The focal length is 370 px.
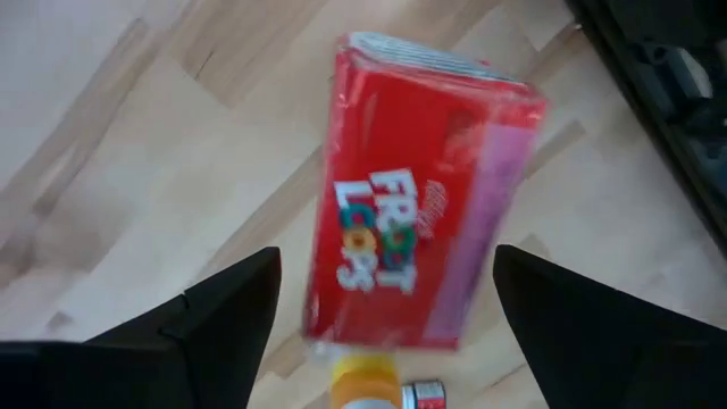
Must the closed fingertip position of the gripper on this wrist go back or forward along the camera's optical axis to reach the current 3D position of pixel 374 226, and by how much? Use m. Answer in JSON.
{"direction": "back", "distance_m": 0.030}

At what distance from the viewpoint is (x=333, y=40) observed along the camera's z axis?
174 mm

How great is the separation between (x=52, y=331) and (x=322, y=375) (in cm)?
17.9

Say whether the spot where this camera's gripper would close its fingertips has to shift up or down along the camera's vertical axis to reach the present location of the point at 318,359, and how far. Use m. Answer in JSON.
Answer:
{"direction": "down", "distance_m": 0.092}

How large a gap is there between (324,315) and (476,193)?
4.5 centimetres

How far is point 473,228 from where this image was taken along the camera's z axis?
0.265 ft

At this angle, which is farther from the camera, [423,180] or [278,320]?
[278,320]

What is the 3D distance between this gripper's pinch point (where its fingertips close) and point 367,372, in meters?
0.089

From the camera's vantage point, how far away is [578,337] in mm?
73

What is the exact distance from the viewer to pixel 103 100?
7.03 inches

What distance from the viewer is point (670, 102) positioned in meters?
0.180

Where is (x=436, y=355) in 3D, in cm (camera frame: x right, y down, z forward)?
(5.6, 11.2, 27.6)

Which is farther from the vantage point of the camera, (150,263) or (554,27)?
(150,263)

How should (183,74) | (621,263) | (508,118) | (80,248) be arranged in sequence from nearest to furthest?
1. (508,118)
2. (183,74)
3. (80,248)
4. (621,263)

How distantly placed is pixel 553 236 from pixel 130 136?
249 millimetres

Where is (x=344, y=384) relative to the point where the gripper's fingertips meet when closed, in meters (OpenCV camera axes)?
(-0.018, 0.066, 0.064)

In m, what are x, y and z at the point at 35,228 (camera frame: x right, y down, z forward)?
(-0.183, 0.014, 0.205)

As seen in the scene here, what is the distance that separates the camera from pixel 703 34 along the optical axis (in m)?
0.131

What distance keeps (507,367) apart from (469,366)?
0.030 metres

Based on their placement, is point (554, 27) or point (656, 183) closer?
point (554, 27)

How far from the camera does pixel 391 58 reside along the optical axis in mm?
72

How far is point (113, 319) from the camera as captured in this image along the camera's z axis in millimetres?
236

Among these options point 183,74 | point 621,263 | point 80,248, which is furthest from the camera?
point 621,263

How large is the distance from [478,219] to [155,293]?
0.221 metres

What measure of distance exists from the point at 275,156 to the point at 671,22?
174mm

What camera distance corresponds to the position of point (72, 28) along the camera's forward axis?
0.164 metres

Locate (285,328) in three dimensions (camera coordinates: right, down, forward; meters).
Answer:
(-0.051, 0.084, 0.249)
